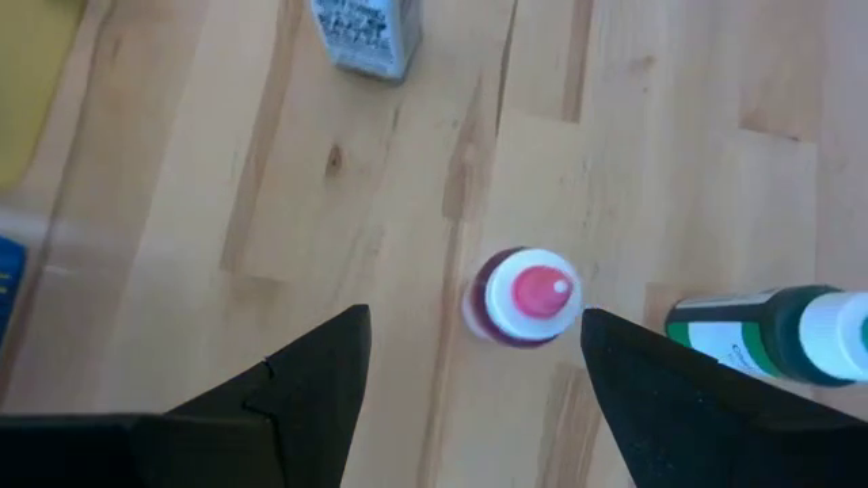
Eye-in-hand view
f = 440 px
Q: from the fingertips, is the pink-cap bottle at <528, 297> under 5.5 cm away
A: yes
